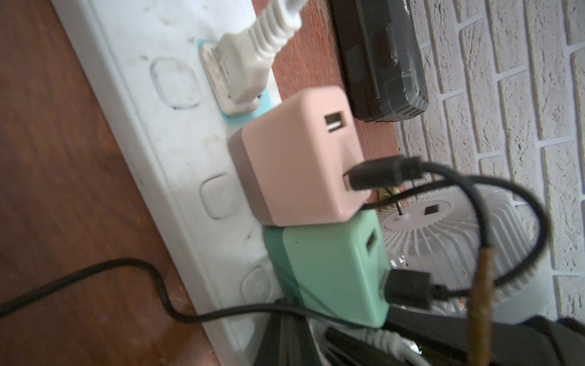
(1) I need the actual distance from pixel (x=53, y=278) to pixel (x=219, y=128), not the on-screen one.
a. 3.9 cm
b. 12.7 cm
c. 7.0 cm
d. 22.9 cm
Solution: c. 7.0 cm
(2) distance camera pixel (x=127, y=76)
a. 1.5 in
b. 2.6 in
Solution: b. 2.6 in
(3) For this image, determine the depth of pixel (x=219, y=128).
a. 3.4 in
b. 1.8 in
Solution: a. 3.4 in
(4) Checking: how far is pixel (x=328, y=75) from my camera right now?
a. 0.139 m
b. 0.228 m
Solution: b. 0.228 m
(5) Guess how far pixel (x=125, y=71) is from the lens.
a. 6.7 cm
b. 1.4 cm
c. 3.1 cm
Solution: a. 6.7 cm
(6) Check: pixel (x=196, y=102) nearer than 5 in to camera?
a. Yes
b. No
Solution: a. Yes
